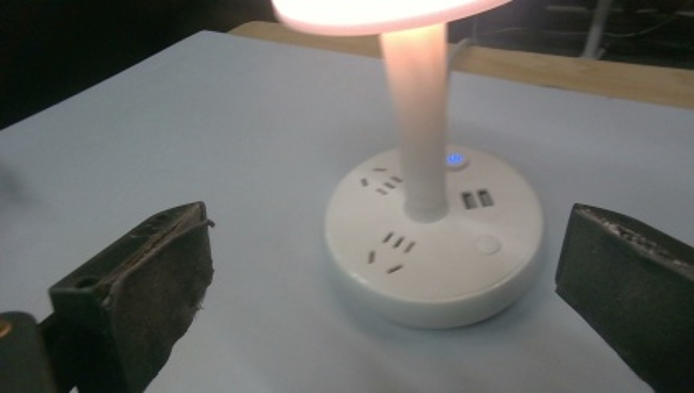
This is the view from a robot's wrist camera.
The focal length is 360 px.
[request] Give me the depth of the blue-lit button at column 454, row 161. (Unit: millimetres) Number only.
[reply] 213
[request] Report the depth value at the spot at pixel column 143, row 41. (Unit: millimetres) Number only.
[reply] 599
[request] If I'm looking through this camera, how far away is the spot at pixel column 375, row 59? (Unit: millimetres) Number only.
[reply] 400
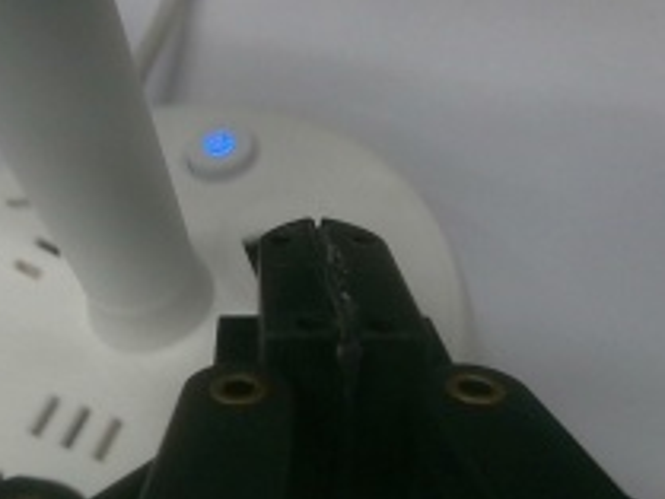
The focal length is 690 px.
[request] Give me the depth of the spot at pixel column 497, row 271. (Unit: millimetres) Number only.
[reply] 168
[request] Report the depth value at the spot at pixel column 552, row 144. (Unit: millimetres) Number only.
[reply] 193
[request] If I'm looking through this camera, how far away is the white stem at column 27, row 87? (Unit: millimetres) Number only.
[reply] 78
